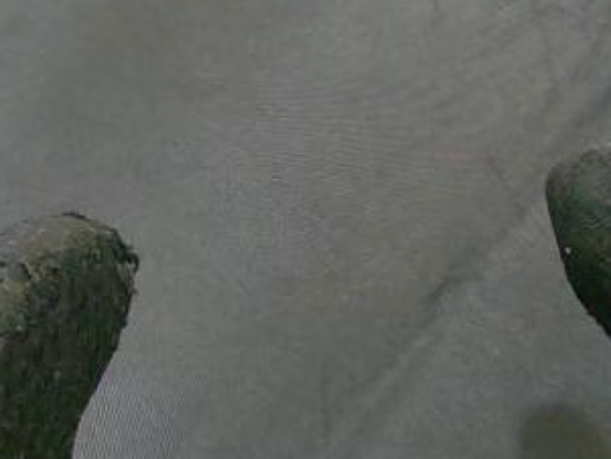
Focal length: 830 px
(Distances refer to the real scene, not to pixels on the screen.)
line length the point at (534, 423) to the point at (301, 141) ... 3.4 inches
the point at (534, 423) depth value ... 6.3 inches
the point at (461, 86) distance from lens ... 8.8 inches
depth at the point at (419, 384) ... 6.4 inches
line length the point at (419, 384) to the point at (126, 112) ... 3.9 inches
